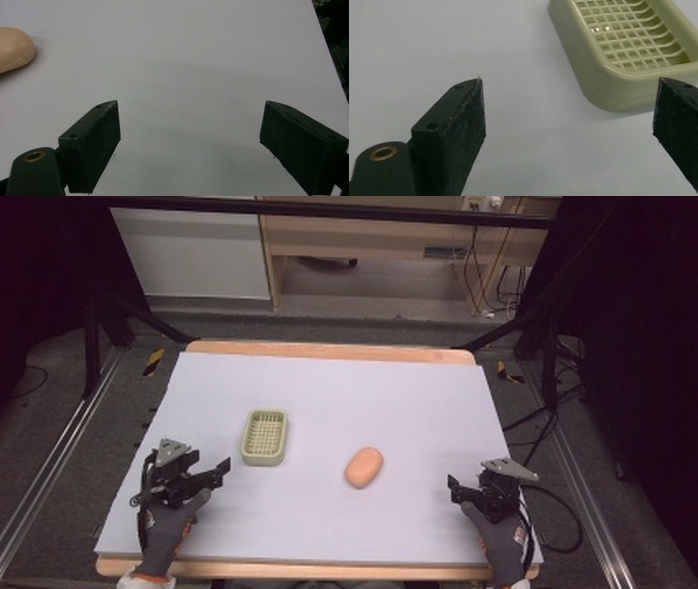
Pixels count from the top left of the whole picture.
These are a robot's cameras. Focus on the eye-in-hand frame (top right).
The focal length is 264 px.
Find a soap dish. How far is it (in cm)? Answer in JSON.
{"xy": [628, 34], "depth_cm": 20.1}
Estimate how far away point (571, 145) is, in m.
0.16
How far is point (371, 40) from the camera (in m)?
0.19
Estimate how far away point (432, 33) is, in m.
0.20
